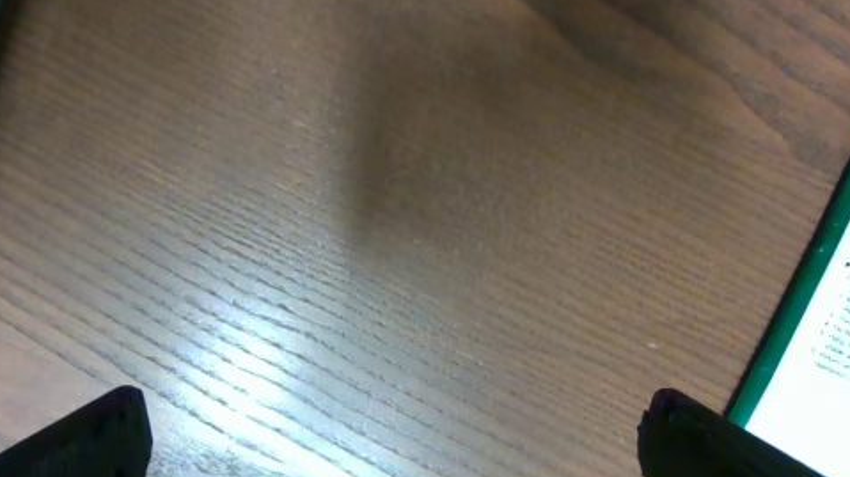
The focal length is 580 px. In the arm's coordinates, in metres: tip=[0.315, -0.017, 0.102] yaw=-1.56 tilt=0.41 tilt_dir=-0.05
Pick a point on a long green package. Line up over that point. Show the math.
Long green package: pixel (843, 396)
Spot straight below the gripper: (378, 299)
Offset right in the image ≈ 0.161 m
Offset up in the image ≈ -0.031 m
Image right, in the arm's axes = (cos(yaw), sin(yaw)) = (cos(-1.56), sin(-1.56)) = (0.011, -1.000)
Image up, in the arm's axes = (-sin(yaw), cos(yaw)) = (1.000, 0.011)
Move = offset right × image right + offset up × image up = 0.161 × (0.011, -1.000) + (-0.031) × (1.000, 0.011) = (-0.029, -0.161) m
Target = tip + move = (0.315, -0.017) + (-0.029, -0.161) = (0.286, -0.178) m
Distance to move = √((-0.029)² + (-0.161)²) = 0.164 m
Lined up to begin with (within 0.02 m)? 0.164 ≥ 0.02, so no
